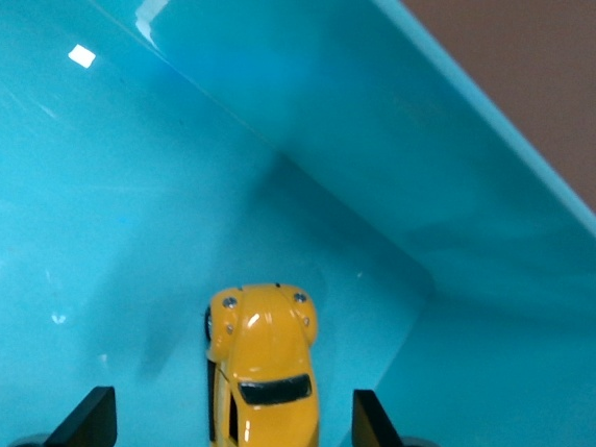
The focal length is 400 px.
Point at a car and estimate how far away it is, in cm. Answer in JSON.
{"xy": [261, 327], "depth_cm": 16.7}
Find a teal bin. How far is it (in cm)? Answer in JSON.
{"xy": [141, 156], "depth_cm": 16.6}
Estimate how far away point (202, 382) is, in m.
0.19
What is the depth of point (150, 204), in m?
0.17
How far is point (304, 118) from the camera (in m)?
0.14
